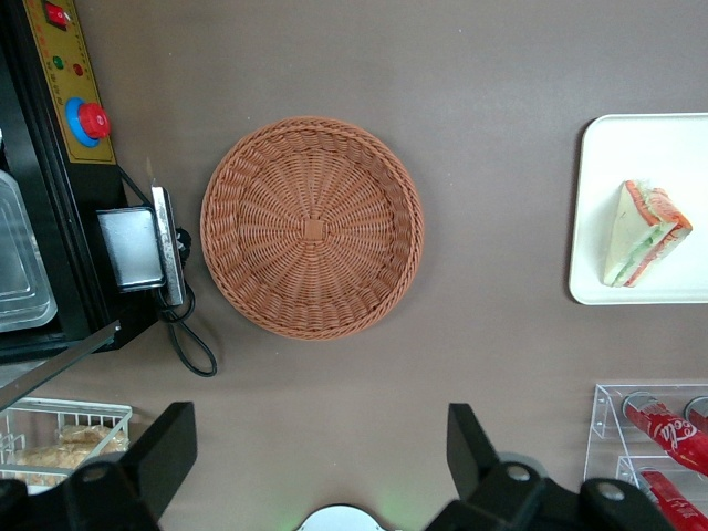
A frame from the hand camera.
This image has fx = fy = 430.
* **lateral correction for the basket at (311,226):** left
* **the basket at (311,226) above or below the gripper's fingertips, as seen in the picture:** above
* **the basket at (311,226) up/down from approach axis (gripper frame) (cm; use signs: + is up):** 4.2
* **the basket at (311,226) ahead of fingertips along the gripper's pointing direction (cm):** 44.2
